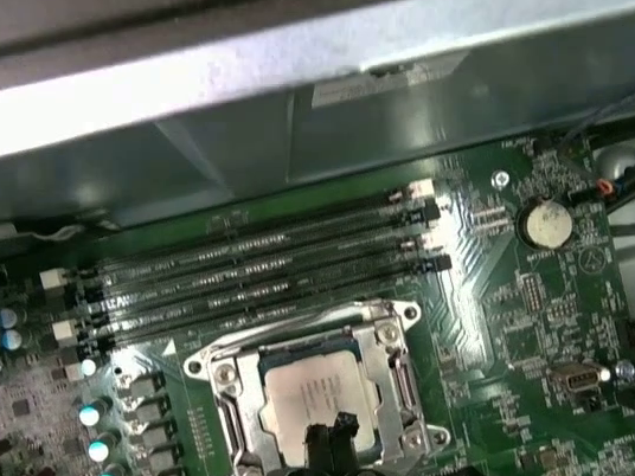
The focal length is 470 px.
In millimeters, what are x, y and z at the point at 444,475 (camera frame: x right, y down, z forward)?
(56, 105, 203)

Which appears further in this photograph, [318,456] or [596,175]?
[596,175]

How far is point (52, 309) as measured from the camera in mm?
181

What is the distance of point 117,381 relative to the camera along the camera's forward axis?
19.4cm

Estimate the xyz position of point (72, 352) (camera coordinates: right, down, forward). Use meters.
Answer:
(-0.095, 0.044, 0.175)

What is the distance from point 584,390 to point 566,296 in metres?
0.042

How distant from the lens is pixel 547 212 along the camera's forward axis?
0.674 feet

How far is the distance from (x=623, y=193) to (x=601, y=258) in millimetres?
36

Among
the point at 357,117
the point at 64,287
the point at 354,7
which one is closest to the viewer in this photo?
the point at 354,7

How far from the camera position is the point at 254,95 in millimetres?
53

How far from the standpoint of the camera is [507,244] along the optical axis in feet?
0.688

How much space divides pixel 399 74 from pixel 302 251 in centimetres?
11.5

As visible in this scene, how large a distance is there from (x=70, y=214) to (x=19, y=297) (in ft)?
0.190

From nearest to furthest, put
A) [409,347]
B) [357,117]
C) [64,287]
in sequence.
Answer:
[357,117]
[64,287]
[409,347]

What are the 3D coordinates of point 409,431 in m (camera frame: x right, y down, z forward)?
(0.039, 0.082, 0.197)

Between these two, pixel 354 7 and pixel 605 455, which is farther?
pixel 605 455

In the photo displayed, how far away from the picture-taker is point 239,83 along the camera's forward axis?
5.2 cm

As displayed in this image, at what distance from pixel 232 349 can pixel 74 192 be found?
9.2 cm

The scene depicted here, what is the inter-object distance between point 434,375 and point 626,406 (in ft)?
0.286

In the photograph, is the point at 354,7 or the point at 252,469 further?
the point at 252,469

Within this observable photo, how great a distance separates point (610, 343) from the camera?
0.212 metres

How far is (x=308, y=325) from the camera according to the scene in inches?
7.82

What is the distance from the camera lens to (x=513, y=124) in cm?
19.0
